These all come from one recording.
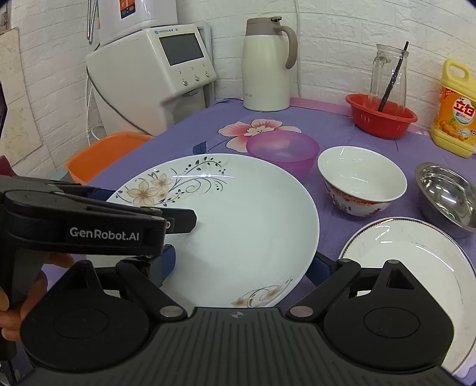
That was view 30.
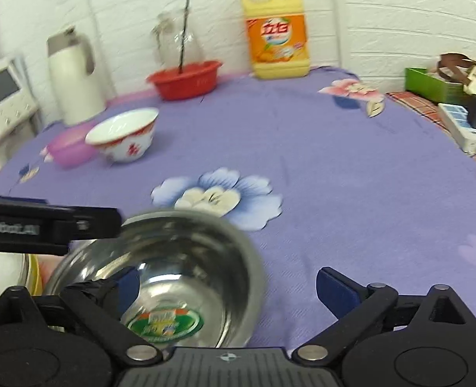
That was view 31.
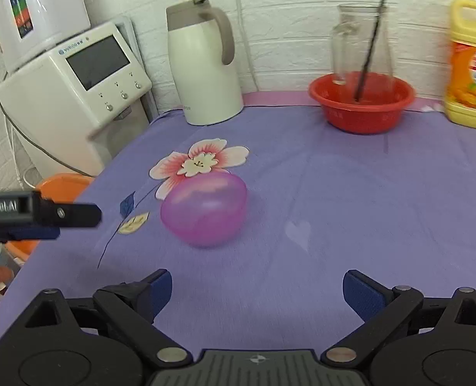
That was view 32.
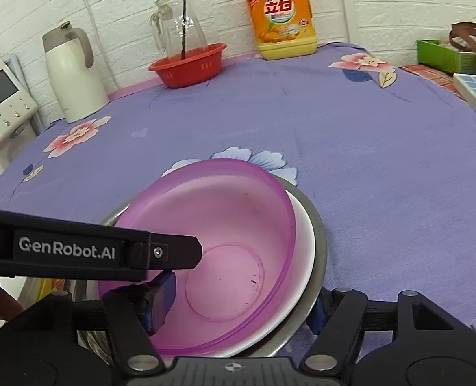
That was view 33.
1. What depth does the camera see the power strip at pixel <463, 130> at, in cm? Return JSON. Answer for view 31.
{"estimate_cm": 44.7}
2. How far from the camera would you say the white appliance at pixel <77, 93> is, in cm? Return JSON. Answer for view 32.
{"estimate_cm": 51.6}
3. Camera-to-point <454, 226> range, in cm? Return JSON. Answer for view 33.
{"estimate_cm": 17.3}
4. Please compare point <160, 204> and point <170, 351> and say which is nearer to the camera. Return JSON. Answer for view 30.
{"estimate": "point <170, 351>"}
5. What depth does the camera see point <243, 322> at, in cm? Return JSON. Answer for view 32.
{"estimate_cm": 24.0}
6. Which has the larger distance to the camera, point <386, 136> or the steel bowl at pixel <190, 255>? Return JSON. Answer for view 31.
{"estimate": "point <386, 136>"}
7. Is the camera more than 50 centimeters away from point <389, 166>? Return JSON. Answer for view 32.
{"estimate": false}
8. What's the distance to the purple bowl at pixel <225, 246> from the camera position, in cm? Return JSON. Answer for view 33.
{"estimate_cm": 15.5}
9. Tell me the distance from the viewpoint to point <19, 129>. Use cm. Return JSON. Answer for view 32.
{"estimate_cm": 67.6}
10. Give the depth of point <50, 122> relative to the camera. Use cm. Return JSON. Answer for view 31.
{"estimate_cm": 79.6}
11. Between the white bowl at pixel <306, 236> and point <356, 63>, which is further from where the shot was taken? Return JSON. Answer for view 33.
{"estimate": "point <356, 63>"}
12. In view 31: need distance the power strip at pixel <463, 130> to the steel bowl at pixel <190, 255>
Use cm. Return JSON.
{"estimate_cm": 57.7}
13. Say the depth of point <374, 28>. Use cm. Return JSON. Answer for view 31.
{"estimate_cm": 67.8}
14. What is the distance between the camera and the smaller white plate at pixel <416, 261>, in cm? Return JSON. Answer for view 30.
{"estimate_cm": 16.3}
